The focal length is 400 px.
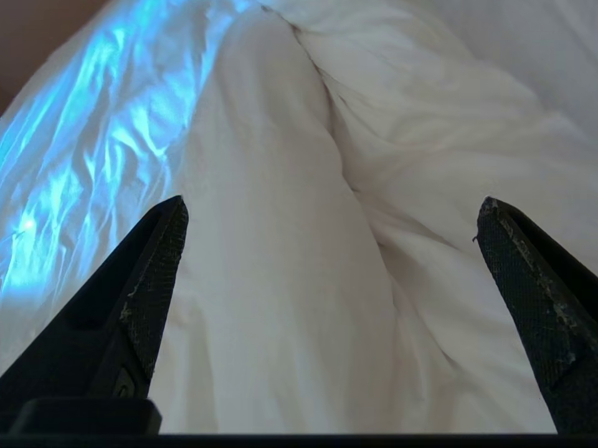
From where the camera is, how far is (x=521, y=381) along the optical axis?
289 mm

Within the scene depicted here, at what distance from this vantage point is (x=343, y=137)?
0.427 metres

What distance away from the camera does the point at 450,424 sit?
0.304 m

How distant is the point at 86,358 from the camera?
0.233 feet

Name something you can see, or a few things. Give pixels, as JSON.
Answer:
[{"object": "duvet", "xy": [276, 249]}]

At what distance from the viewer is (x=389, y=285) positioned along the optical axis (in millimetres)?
357

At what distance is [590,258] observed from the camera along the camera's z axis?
0.930 ft
